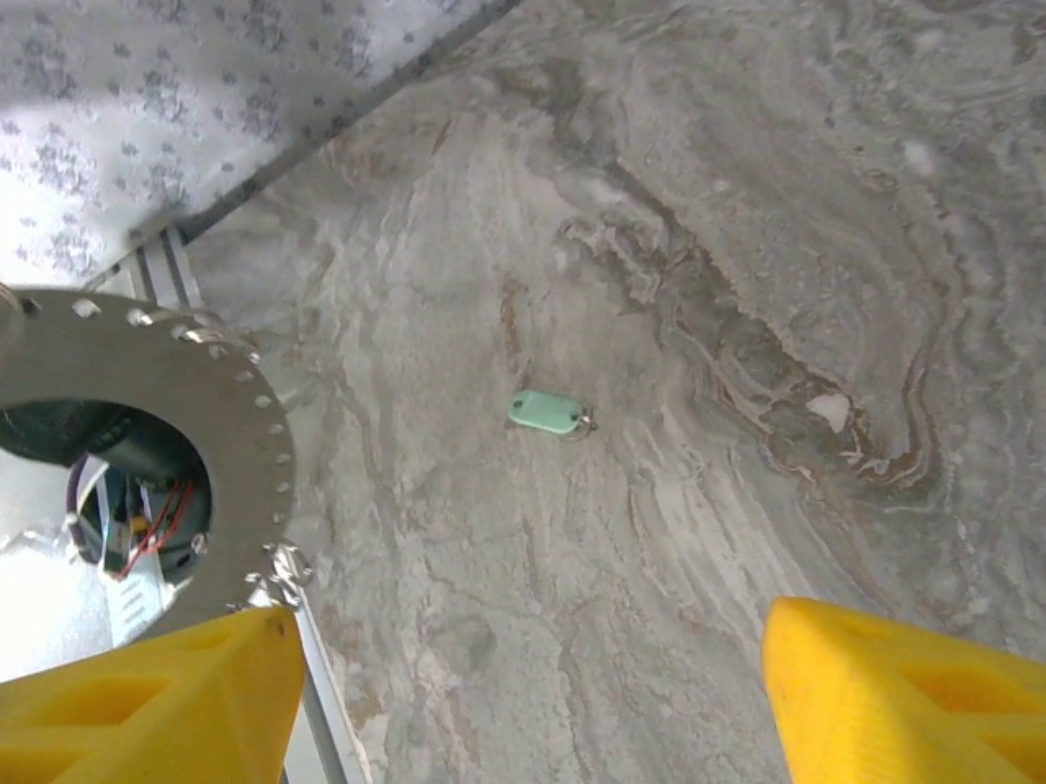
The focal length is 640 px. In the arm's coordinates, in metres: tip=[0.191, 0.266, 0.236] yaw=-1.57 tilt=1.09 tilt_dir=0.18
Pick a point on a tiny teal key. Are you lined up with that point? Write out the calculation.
Tiny teal key: at (535, 409)
Where the gripper would land, going straight down: (705, 762)
Error right in the image ≈ -0.066 m
Error up in the image ≈ 0.185 m
Image right, in the arm's axes = (cos(yaw), sin(yaw)) = (cos(-1.57), sin(-1.57)) = (0.001, -1.000)
Image up, in the arm's axes = (-sin(yaw), cos(yaw)) = (1.000, 0.001)
Move = error right × image right + error up × image up = -0.066 × (0.001, -1.000) + 0.185 × (1.000, 0.001) = (0.185, 0.066) m
Target = tip + move = (0.191, 0.266) + (0.185, 0.066) = (0.376, 0.332) m
Length of the move = √(0.185² + 0.066²) = 0.196 m
Lined up (within 0.02 m)? 0.196 ≥ 0.02, so no
